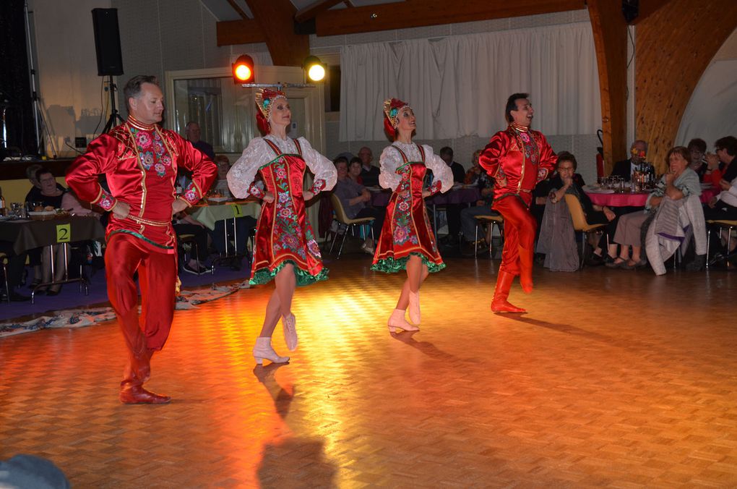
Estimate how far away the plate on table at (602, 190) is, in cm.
925.8
